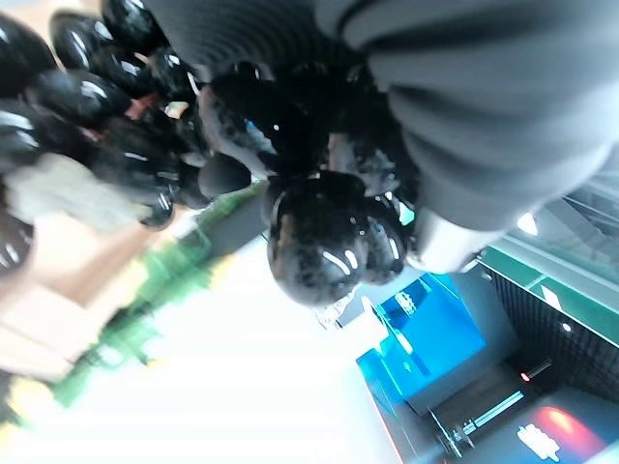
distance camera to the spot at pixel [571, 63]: 4.0 cm
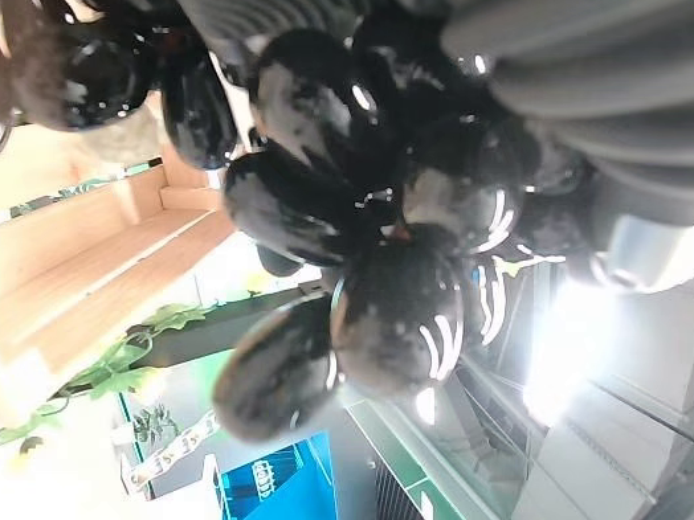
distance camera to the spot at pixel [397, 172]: 7.7 cm
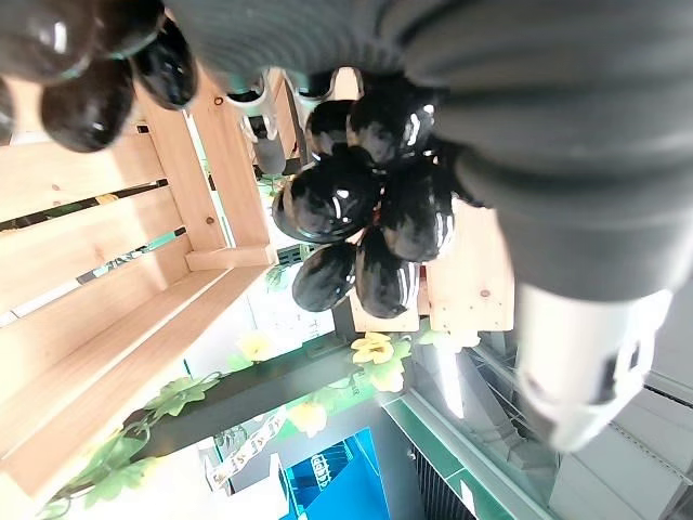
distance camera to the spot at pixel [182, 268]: 52.8 cm
